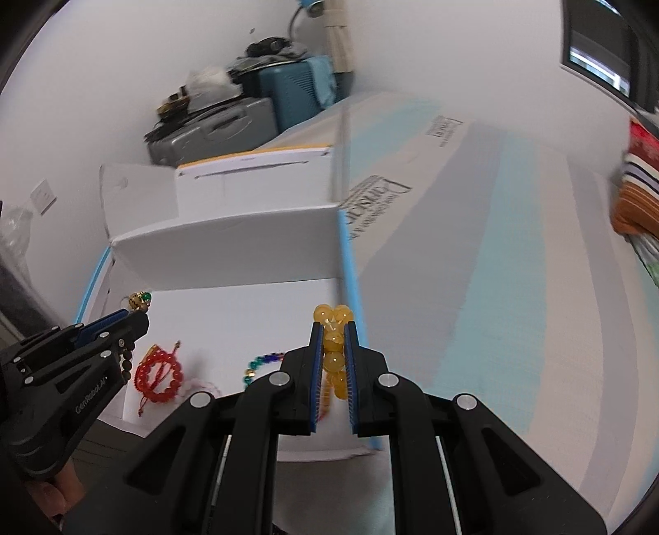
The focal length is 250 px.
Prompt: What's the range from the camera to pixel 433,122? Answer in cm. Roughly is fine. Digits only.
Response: 79

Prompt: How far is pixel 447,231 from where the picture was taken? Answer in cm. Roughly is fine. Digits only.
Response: 42

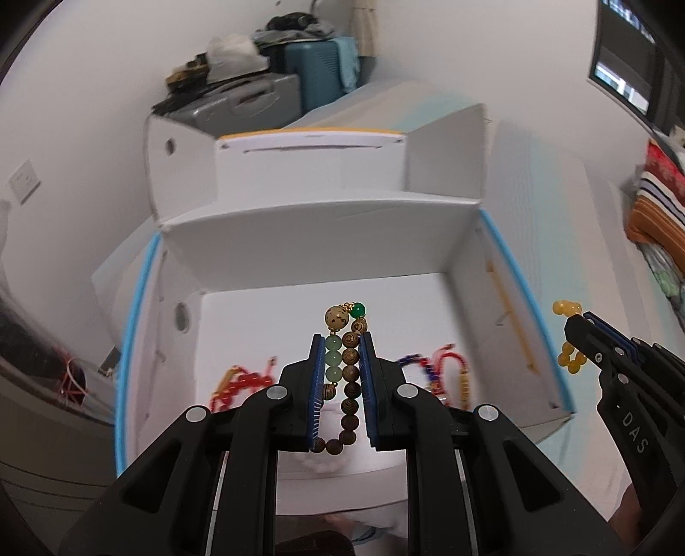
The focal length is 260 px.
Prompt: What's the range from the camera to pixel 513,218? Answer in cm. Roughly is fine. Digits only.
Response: 44

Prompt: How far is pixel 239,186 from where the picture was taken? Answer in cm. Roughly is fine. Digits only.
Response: 41

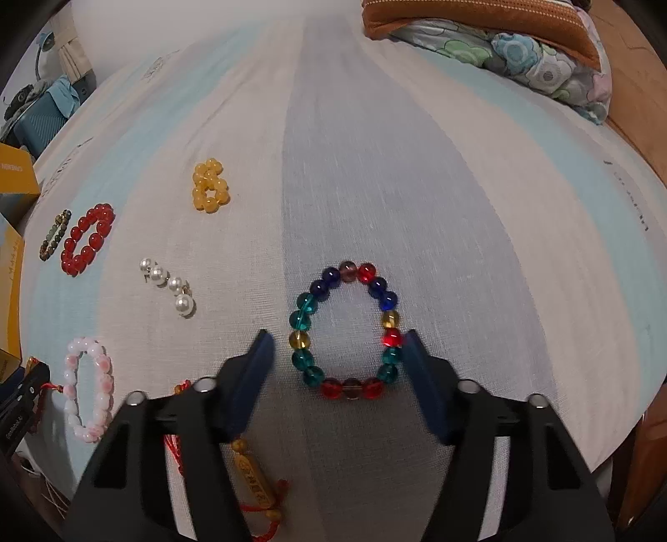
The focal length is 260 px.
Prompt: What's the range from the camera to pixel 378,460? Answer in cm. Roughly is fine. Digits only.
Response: 9

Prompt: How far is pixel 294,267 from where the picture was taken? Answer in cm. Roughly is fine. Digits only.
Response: 13

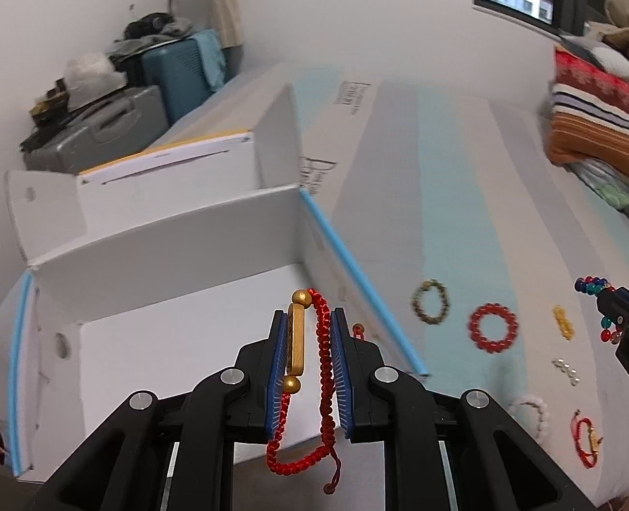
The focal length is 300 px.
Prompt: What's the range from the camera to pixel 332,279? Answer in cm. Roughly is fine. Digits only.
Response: 30

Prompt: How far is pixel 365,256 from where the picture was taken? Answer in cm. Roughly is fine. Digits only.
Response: 41

